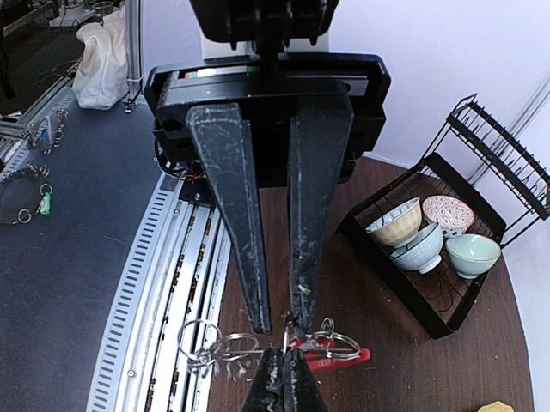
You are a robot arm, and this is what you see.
Depth reading at point 470,49?
Options: 247 mm | 502 mm
Answer: 502 mm
in the picture how much farther away point 88,99 is than point 210,118
Options: 441 mm | 288 mm | 188 mm | 676 mm
Answer: 441 mm
Along the viewing direction, how far away is point 83,343?
Options: 313 mm | 146 mm | 674 mm
Answer: 313 mm
In this image, which is closer: point 369,15 or point 229,140?
Options: point 369,15 | point 229,140
Answer: point 229,140
Point 88,99 to point 83,343, how far?
Options: 506 mm | 279 mm
Answer: 506 mm
Please determine how far apart point 470,49 and point 369,15 are.
Options: 124 mm | 524 mm | 255 mm | 1081 mm
Answer: 255 mm
distance camera point 523,249
Options: 1111 mm | 281 mm | 559 mm | 141 mm
Answer: 559 mm
Measure how far point 229,140 and point 210,118 are from each other. Roughly is fine.
Answer: 10 mm.
